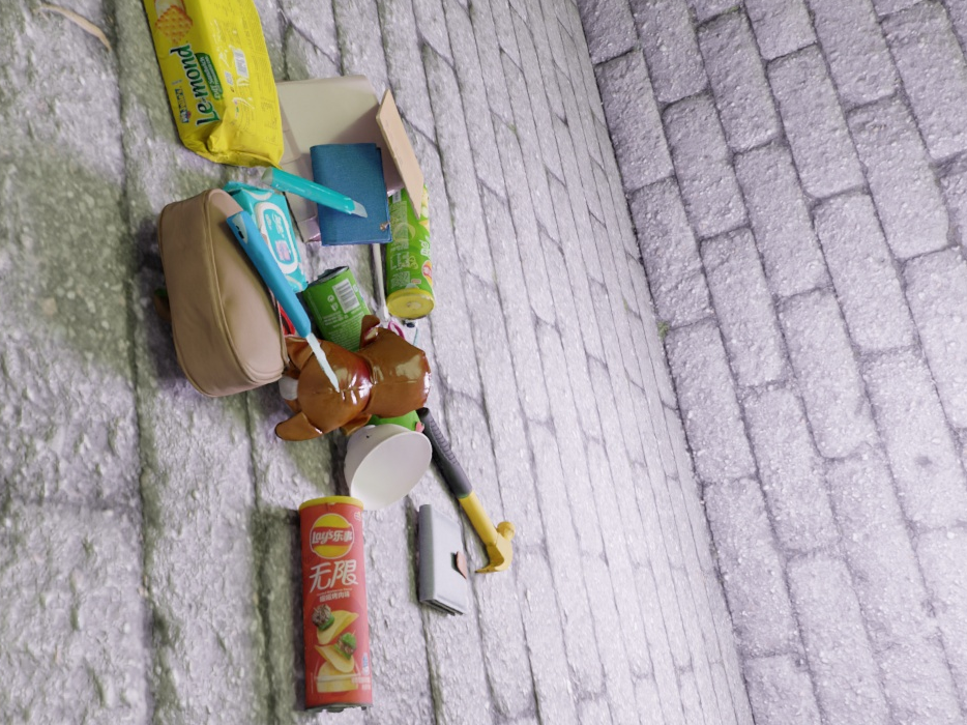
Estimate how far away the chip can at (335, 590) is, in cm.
99.9
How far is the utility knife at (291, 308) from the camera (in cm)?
95.5
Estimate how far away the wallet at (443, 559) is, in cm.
128.0
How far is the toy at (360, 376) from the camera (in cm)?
108.4
